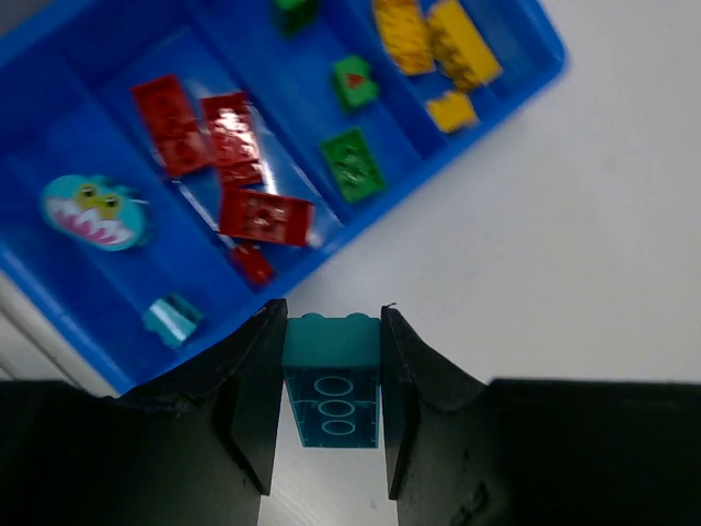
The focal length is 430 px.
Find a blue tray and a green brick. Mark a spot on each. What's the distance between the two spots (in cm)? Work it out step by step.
Blue tray: at (71, 63), depth ≈ 25.3 cm
Green brick: at (346, 152), depth ≈ 31.3 cm
Difference in the image plane ≈ 16.7 cm
Depth difference = 31.3 - 25.3 = 6.0 cm
Straight-line distance = √(difference in the image plane² + depth difference²) = √(16.7² + 6.0²) = 17.7 cm
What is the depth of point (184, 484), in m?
0.062
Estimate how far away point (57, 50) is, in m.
0.238
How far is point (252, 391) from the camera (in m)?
0.094
